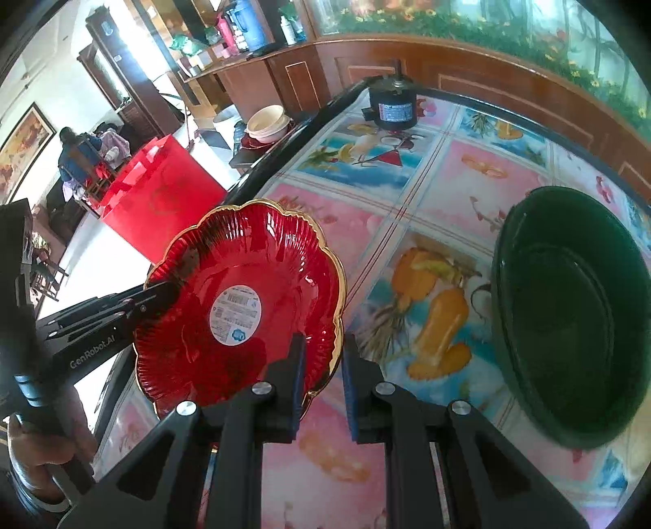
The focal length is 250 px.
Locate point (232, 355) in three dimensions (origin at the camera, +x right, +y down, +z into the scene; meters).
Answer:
(-0.060, 0.054, 0.155)

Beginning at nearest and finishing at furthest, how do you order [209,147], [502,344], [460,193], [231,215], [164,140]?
[502,344]
[231,215]
[460,193]
[164,140]
[209,147]

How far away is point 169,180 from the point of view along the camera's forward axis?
0.406m

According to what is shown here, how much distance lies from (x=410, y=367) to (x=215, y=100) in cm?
203.2

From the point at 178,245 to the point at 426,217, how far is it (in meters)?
0.204

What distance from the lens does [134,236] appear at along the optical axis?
400 mm

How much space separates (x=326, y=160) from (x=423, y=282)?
174mm

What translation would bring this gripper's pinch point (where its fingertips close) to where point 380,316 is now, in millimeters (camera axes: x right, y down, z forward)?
(39, -8, 42)

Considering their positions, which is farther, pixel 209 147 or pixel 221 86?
pixel 209 147

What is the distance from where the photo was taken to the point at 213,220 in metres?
0.173

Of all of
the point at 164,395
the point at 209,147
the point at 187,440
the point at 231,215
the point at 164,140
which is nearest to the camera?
the point at 187,440

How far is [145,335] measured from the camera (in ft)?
0.479

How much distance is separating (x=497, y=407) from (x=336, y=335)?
12.5cm

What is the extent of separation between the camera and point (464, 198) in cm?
19.6

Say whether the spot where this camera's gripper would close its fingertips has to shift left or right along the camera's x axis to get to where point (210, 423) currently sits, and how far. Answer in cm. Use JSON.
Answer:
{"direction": "left", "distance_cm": 3.6}

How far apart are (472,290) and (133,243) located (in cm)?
56.6

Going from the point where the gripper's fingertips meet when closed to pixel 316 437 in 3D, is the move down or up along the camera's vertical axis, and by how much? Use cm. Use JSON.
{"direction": "down", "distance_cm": 7.2}

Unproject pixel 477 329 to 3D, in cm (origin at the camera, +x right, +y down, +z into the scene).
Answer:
(10.7, 3.7, 14.8)

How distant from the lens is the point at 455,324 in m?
0.154

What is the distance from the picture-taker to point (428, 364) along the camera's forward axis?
14.8 centimetres

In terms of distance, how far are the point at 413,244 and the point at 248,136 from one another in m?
0.824

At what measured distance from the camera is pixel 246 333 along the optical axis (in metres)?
0.160

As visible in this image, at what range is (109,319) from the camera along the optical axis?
0.107m

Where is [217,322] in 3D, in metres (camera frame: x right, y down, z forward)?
(-0.076, 0.033, 0.167)

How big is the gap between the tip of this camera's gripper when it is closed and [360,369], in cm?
4.4

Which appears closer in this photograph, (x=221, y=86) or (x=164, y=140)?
(x=164, y=140)

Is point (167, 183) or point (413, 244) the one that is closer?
point (413, 244)
